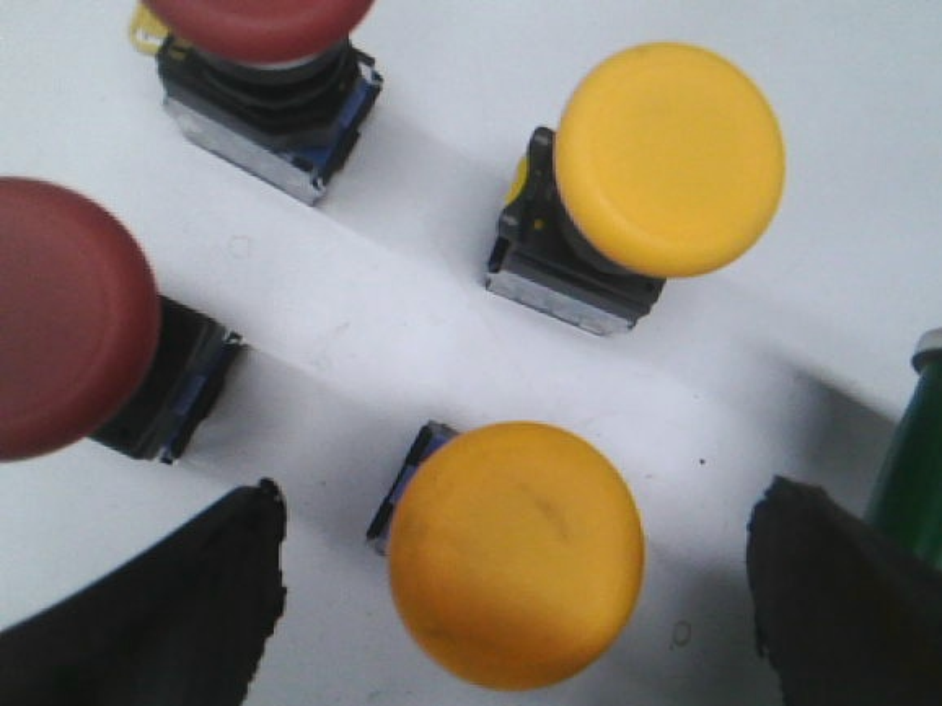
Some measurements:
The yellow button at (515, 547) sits 5 in from the camera.
